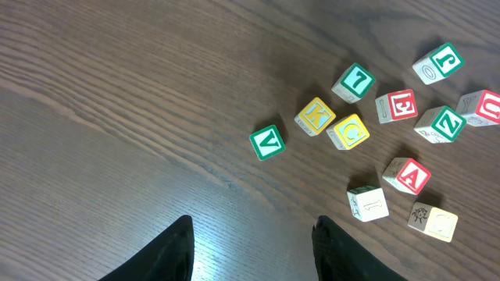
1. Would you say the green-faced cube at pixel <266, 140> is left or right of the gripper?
right
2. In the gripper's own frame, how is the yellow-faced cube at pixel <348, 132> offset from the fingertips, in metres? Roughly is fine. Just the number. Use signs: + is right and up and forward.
[0.10, -0.04, 0.18]
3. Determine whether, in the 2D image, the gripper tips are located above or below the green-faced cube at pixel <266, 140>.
Below
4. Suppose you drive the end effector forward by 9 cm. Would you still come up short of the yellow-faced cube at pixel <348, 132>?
Yes
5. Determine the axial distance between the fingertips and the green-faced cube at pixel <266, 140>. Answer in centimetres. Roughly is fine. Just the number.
17
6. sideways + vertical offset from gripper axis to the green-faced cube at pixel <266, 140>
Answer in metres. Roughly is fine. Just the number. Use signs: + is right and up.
[0.02, -0.05]
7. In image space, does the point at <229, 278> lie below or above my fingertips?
Below
